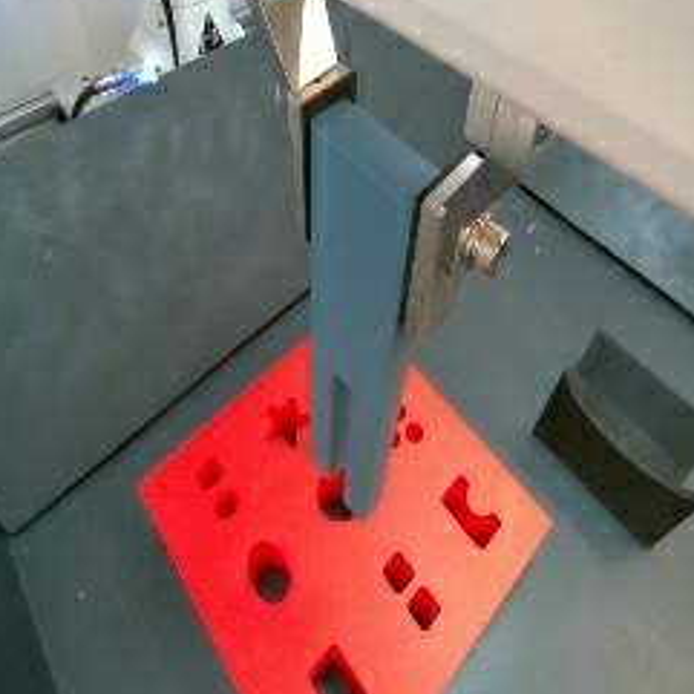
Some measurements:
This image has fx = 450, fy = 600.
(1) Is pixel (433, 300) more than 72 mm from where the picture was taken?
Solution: Yes.
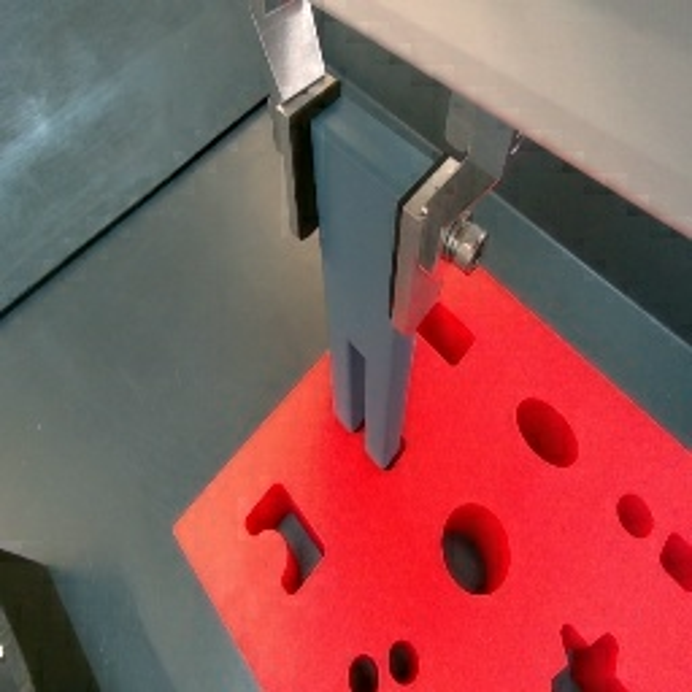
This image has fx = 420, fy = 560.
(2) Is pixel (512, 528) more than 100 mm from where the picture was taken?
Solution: Yes.
